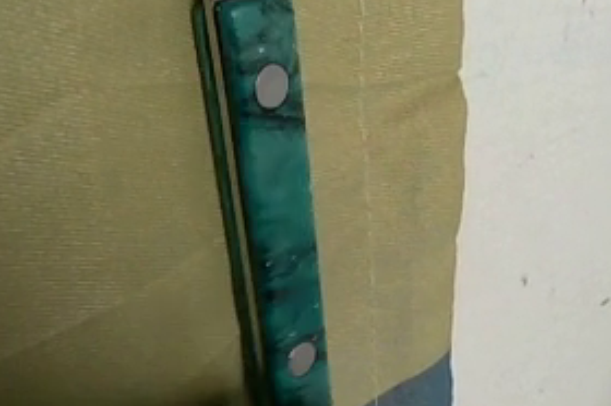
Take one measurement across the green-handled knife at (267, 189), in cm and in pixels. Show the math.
Physical size ≈ 1.4 cm
Endpoints: (220, 194), (310, 186)
Size in the image = sqrt((310 - 220)^2 + (194 - 186)^2) = 90 px
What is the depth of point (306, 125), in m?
0.14
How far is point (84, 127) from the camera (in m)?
0.11
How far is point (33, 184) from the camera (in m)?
0.11
